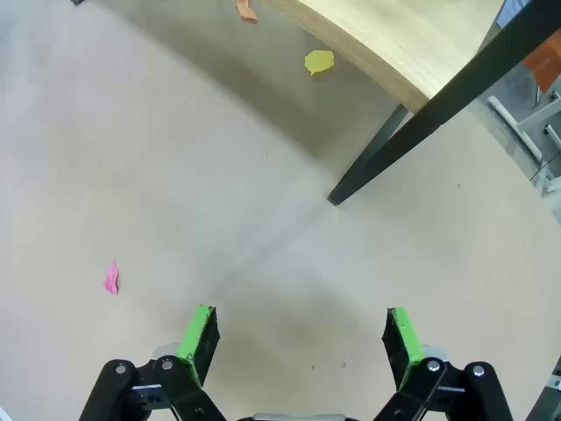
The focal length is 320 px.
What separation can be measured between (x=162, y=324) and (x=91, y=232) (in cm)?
10.1

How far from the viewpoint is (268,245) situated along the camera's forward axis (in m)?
0.26

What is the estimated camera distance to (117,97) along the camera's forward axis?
26.6 cm

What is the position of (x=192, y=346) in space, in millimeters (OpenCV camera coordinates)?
(-32, 47, 105)

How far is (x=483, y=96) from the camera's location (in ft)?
4.36

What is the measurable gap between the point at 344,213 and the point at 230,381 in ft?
0.57

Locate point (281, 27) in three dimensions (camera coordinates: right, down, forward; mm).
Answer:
(3, -205, 299)

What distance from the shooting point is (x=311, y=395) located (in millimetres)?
246

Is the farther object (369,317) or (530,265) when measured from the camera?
(530,265)

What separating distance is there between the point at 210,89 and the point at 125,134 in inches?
3.54

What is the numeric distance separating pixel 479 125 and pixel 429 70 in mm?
259

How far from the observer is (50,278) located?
0.763 feet

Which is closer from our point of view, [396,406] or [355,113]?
[396,406]

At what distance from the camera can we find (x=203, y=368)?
0.11 m

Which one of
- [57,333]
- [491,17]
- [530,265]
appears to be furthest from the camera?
[530,265]

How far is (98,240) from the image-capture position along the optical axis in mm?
244

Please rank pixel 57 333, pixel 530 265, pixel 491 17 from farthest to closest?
1. pixel 530 265
2. pixel 57 333
3. pixel 491 17

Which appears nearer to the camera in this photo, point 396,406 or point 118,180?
point 396,406

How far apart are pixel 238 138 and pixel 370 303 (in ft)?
0.61

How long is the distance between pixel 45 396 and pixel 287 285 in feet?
0.88

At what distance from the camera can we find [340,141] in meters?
0.28

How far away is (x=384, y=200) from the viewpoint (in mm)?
277

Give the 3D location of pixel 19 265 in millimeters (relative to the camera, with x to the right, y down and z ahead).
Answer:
(-251, 46, 229)
